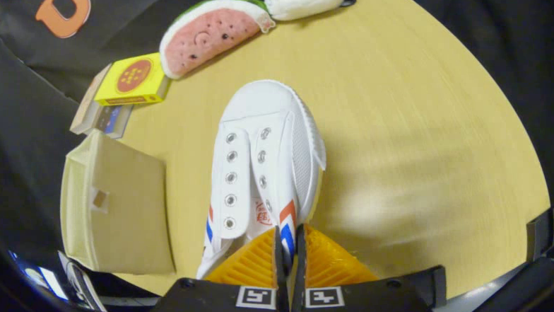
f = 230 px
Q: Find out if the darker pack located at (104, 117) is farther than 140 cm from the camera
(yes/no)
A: No
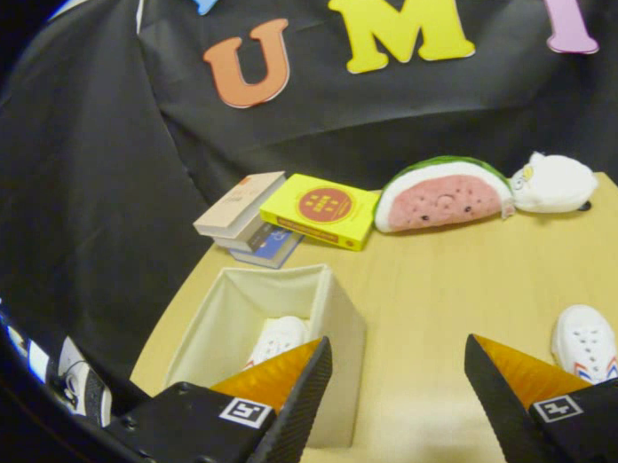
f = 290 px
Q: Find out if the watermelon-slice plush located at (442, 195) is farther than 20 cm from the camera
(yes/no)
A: Yes
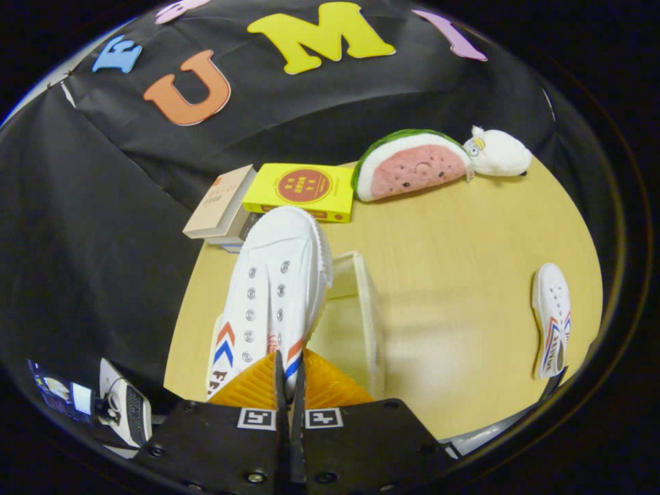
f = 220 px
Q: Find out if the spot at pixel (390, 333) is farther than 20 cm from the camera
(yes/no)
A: Yes
